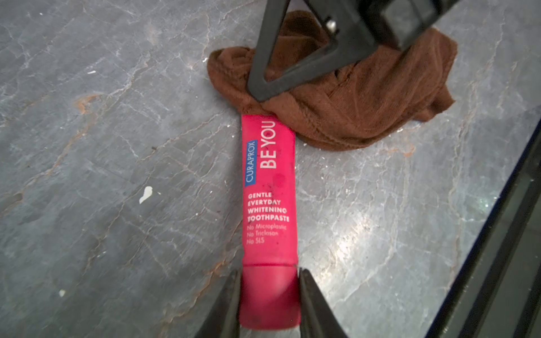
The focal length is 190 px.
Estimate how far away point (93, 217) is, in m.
0.120
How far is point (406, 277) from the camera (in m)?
0.132
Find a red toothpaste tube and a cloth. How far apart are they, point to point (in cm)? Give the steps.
Red toothpaste tube: at (269, 190), depth ≈ 10.2 cm
Cloth: at (351, 111), depth ≈ 13.9 cm
Gap across the image ≈ 7.9 cm
Depth gap = 13.9 - 10.2 = 3.7 cm
Total distance = √(gap across the image² + depth gap²) = √(7.9² + 3.7²) = 8.7 cm
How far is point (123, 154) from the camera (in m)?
0.133
